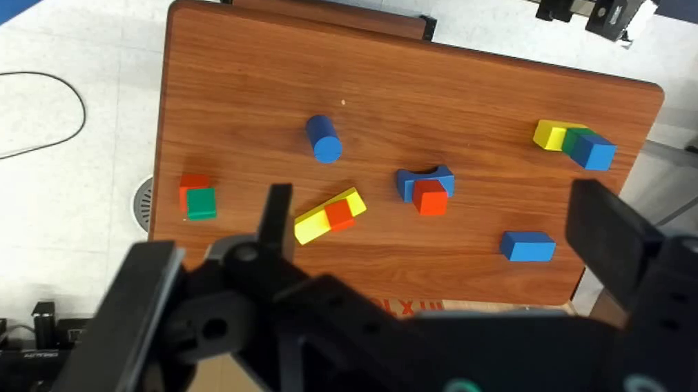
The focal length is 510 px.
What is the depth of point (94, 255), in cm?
141.3
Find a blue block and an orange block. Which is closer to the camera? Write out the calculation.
Blue block: at (527, 246), depth ≈ 64.9 cm
Orange block: at (428, 196), depth ≈ 55.3 cm
Compare the depths: 55.3 < 64.9
Closer: orange block
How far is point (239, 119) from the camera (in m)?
0.545
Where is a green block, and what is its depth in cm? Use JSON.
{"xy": [201, 196], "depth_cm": 54.1}
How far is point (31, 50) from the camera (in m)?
1.158
